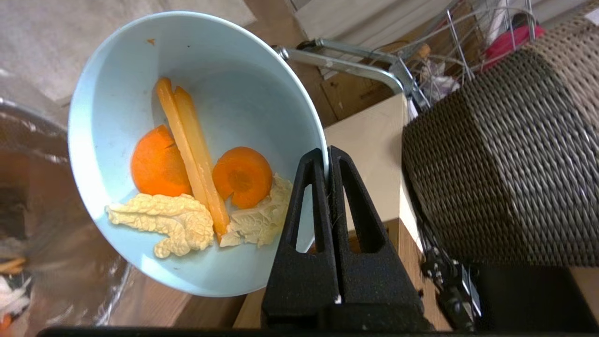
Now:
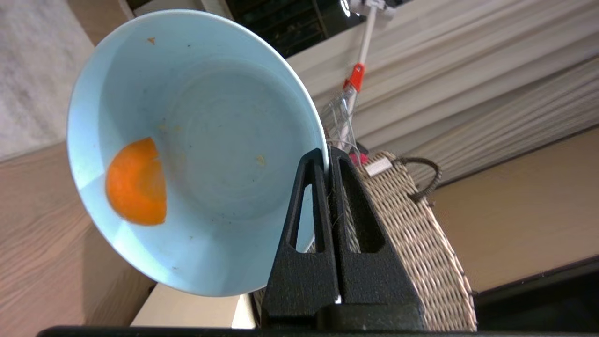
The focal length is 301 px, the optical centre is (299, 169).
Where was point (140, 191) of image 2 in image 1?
moved
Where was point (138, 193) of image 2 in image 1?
moved
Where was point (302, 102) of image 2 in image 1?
moved
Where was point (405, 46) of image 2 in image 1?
out of view
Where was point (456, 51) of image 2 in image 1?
out of view
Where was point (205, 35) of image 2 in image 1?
moved
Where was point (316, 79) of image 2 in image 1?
out of view
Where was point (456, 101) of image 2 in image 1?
out of view
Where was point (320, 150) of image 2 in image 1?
on the gripper
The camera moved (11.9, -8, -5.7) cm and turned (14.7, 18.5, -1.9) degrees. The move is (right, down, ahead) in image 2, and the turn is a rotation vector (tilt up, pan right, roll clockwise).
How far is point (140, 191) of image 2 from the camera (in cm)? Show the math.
Same point in image 1: it moved, so can't triangulate
Estimated depth ≈ 16.6 cm
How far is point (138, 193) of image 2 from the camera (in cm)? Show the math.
Same point in image 1: it moved, so can't triangulate
Estimated depth ≈ 16.5 cm
